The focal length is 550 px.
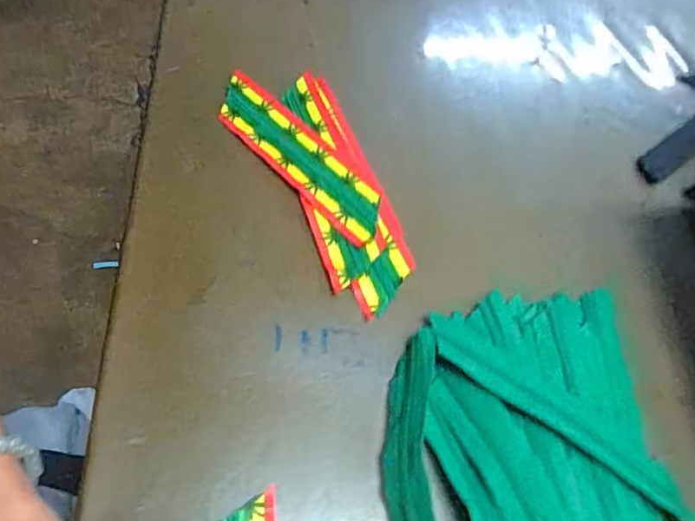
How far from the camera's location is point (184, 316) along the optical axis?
0.341 metres

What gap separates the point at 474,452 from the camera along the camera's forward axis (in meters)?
0.310

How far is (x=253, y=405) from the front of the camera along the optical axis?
1.056ft

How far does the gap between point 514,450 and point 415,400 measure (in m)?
0.061

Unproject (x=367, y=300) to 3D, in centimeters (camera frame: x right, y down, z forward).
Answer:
(1.2, 2.7, 36.8)

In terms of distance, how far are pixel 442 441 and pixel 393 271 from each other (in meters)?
0.118

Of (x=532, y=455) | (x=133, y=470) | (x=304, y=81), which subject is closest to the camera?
(x=133, y=470)

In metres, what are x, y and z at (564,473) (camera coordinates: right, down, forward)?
(0.117, 0.117, 0.314)

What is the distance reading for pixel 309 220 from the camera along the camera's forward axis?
391 millimetres

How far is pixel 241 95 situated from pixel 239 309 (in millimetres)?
192

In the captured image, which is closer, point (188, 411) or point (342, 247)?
point (188, 411)

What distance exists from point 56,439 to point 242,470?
236mm

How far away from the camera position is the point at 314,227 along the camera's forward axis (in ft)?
1.282

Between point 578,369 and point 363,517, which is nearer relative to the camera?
point 363,517

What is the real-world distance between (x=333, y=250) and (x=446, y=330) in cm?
9.2

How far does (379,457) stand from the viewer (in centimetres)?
31.4

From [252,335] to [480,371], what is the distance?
0.456ft

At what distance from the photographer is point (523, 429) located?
32.4 cm

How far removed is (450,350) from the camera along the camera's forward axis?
1.128 feet

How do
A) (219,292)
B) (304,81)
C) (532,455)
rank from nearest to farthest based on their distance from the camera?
(532,455), (219,292), (304,81)

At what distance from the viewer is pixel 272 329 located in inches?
13.67

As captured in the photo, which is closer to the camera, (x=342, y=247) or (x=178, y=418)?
(x=178, y=418)

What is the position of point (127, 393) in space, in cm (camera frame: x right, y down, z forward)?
(-12.9, 7.8, 31.0)
